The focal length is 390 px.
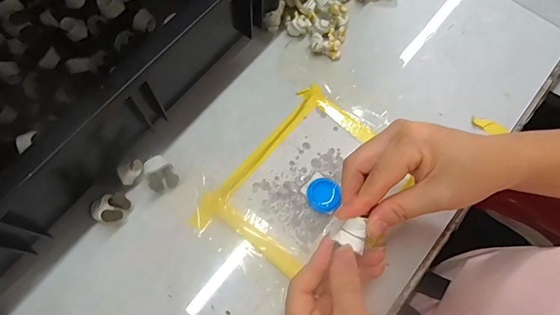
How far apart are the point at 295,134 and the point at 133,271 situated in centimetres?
17.8

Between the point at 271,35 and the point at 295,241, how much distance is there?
0.702ft

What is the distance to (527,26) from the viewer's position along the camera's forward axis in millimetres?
412

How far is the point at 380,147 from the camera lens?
269mm

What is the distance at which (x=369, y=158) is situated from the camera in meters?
0.272

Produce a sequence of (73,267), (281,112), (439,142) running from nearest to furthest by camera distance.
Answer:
(439,142) < (73,267) < (281,112)

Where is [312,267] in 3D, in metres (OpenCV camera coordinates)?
(0.022, 0.075, 0.265)

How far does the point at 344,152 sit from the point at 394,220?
4.04 inches

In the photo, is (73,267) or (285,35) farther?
(285,35)

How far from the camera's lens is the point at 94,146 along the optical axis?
0.332 meters

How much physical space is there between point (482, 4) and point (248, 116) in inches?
11.05

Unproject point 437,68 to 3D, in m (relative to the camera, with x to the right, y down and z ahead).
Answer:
(0.156, -0.089, 0.388)

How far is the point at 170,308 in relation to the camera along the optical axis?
303 mm

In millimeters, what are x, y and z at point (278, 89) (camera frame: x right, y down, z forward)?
(-1, -65, 373)

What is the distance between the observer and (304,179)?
13.45 inches

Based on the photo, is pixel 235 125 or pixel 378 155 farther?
pixel 235 125

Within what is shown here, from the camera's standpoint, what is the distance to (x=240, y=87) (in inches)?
14.55

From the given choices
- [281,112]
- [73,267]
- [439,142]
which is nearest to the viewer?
[439,142]

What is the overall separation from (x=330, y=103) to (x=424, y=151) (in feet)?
0.459

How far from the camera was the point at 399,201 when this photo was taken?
262 millimetres

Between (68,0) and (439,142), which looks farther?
(68,0)

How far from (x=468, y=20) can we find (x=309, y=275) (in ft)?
1.049

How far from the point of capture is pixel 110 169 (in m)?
0.339
